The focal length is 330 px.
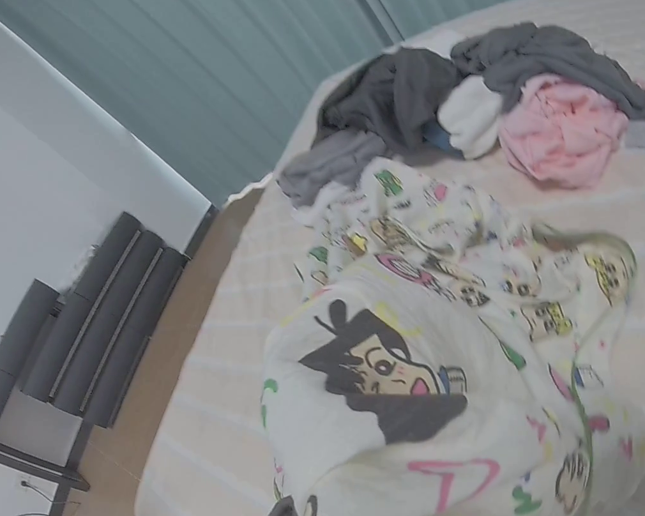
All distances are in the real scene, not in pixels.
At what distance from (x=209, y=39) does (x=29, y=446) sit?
2.41 meters

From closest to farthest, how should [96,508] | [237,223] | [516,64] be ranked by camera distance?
[516,64] → [96,508] → [237,223]

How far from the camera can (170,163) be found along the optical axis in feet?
7.00

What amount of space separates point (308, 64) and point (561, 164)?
1438mm

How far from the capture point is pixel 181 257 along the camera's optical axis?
212.6cm

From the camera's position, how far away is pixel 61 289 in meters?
1.64

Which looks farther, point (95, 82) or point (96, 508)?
point (95, 82)

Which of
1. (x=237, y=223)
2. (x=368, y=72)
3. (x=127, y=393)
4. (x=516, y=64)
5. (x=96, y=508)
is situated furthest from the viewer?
(x=237, y=223)

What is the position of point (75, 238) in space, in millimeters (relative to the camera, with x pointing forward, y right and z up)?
(1825, -1575, 187)

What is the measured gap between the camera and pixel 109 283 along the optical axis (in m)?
1.71

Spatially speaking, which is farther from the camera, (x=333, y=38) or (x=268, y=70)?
(x=268, y=70)

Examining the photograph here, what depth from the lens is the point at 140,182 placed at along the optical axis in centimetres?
197.9

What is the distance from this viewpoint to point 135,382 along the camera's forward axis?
5.354 feet

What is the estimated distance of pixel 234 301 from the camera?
0.62m

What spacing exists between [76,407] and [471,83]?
2075 millimetres

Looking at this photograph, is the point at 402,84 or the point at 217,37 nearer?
the point at 402,84

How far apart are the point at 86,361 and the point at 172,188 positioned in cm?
125.3

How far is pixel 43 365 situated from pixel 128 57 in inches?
67.47

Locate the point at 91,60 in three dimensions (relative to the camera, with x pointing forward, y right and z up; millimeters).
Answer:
(1561, -1297, 1210)

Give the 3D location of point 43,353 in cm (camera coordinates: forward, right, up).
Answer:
(132.0, -145.0, -43.1)

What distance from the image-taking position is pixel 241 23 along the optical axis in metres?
1.37

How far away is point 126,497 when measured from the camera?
110.6cm

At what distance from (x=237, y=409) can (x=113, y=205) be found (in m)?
1.93
